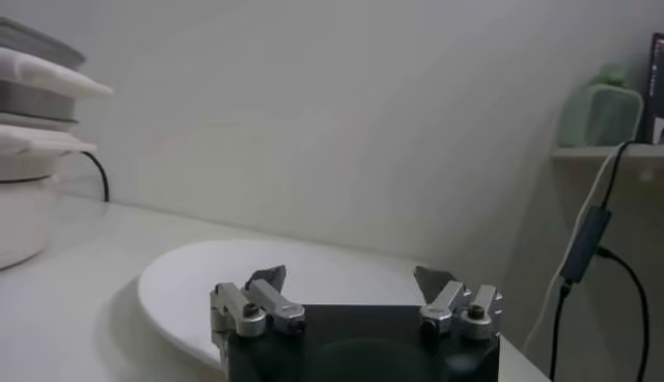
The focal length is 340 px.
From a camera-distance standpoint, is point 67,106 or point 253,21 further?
point 253,21

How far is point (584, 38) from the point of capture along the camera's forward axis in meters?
0.725

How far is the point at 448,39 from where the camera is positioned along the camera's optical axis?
0.686 metres

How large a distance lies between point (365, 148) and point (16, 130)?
53.1 cm

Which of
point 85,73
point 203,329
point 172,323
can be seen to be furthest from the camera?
point 85,73

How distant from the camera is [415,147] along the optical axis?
71.1 cm

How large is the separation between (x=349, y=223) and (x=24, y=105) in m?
0.536

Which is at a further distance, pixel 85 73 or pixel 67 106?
pixel 85 73

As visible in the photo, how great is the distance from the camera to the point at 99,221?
0.523m

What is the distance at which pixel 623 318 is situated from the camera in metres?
0.814

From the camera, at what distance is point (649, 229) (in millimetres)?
779

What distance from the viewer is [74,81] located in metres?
0.298

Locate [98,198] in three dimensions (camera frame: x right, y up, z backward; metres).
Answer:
(-0.455, -0.012, -0.645)

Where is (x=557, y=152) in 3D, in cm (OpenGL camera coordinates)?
(49.5, 9.0, -75.2)

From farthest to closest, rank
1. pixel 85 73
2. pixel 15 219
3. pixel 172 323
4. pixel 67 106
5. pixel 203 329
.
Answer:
pixel 85 73, pixel 67 106, pixel 15 219, pixel 203 329, pixel 172 323

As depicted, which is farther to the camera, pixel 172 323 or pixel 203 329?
pixel 203 329

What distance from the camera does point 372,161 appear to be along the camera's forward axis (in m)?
0.703

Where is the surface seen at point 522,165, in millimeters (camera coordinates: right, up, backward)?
(414, 60, -750)

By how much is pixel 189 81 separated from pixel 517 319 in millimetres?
887

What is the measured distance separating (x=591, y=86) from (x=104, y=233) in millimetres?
942

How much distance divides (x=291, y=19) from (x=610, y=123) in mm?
690

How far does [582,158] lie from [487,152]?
0.191 metres

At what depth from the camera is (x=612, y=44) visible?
73.6 centimetres
